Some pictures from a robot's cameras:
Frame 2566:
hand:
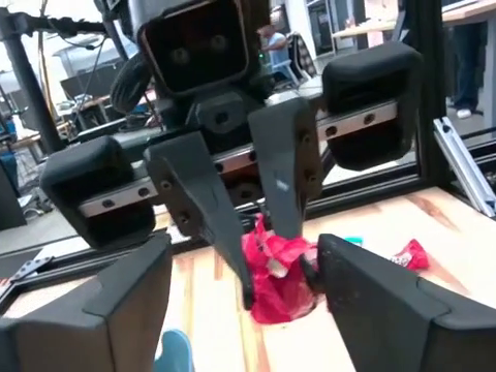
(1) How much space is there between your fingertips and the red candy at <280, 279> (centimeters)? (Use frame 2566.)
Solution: That's about 1.5 centimeters.
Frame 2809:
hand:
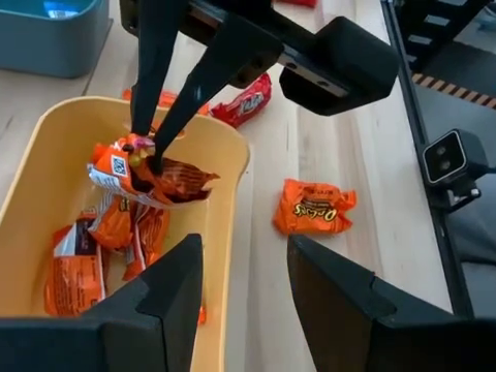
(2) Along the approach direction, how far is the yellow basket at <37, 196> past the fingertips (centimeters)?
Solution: Around 10.8 centimeters forward.
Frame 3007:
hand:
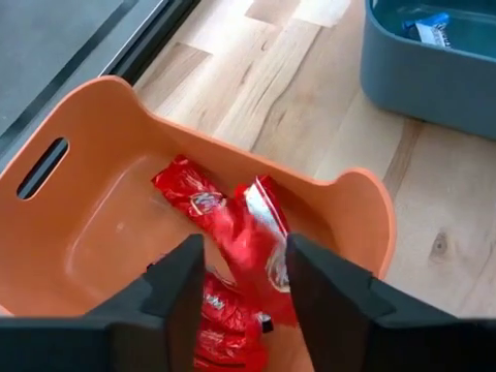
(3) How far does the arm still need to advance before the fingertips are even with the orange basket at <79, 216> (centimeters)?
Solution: Estimated 12.7 centimeters.
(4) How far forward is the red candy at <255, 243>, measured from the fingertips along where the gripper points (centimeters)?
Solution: Looks like 7.0 centimeters.
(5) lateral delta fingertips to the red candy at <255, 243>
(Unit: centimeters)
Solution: I'd say 1.2 centimeters to the right.
